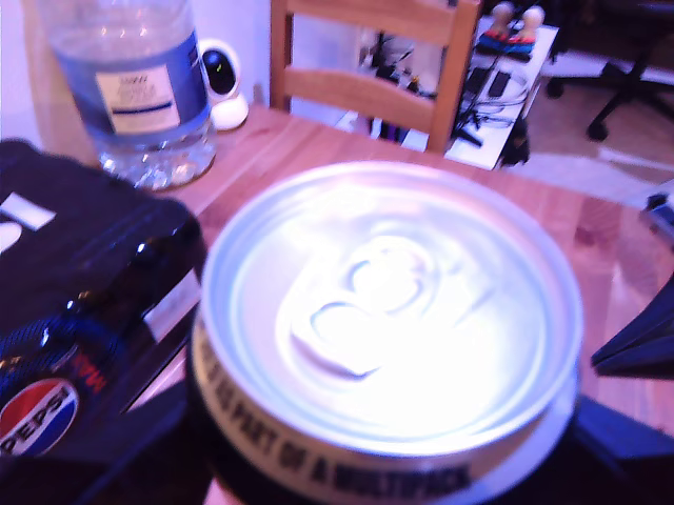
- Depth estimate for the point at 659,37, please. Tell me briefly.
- The point at 659,37 sits 1950 millimeters from the camera.
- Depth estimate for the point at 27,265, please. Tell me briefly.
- The point at 27,265 sits 364 millimeters from the camera.
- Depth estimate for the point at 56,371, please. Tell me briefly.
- The point at 56,371 sits 332 millimeters from the camera.
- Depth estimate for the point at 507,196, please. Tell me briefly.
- The point at 507,196 sits 618 millimeters from the camera.
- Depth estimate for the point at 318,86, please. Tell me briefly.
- The point at 318,86 sits 802 millimeters from the camera.
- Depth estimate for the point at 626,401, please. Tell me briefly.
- The point at 626,401 sits 423 millimeters from the camera.
